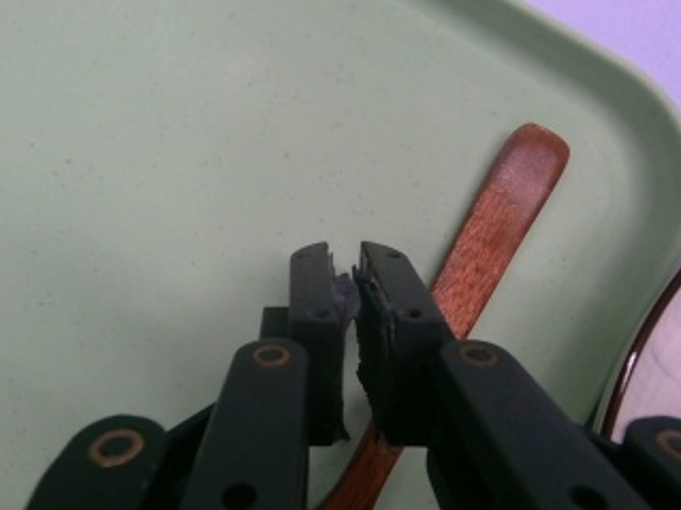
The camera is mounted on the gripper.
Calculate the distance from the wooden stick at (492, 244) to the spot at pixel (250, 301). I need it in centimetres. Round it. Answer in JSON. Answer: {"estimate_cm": 6}
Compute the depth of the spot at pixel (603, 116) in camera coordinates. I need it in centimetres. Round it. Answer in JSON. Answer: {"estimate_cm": 13}
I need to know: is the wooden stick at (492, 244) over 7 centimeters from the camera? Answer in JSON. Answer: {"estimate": true}
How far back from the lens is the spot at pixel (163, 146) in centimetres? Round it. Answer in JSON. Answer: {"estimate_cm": 13}
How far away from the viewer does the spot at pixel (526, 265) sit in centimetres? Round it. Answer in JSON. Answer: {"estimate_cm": 13}
